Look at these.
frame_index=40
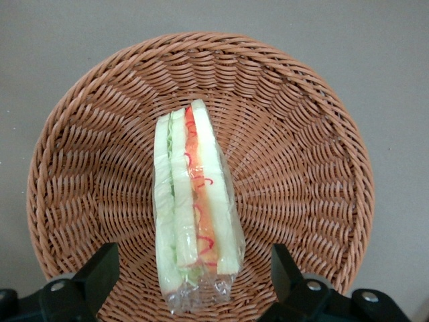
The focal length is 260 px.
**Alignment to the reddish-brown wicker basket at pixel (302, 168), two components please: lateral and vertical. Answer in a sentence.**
Lining the jaws up with the reddish-brown wicker basket at pixel (302, 168) requires a translation of 9.9cm to the right and 3.1cm up.

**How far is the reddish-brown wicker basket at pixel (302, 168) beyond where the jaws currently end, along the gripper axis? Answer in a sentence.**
To be level with the reddish-brown wicker basket at pixel (302, 168), the gripper must still advance 10.3cm.

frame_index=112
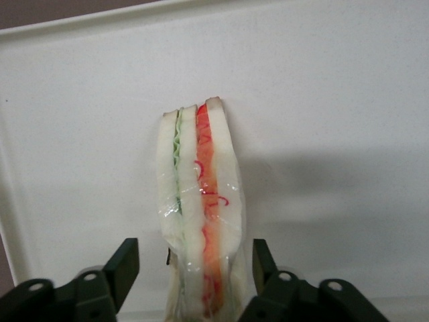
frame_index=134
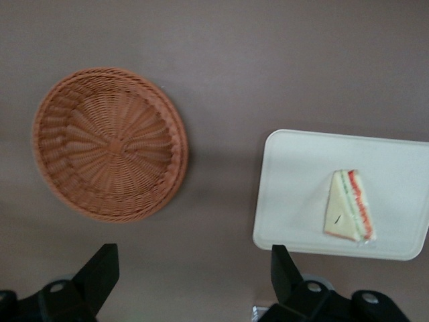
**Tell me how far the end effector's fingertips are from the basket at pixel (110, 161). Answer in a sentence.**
The Euclidean distance from the gripper fingertips to the basket at pixel (110, 161) is 42.4cm.

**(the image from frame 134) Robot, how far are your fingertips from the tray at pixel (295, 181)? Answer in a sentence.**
Distance from the claw tips to the tray at pixel (295, 181) is estimated at 42.4cm.

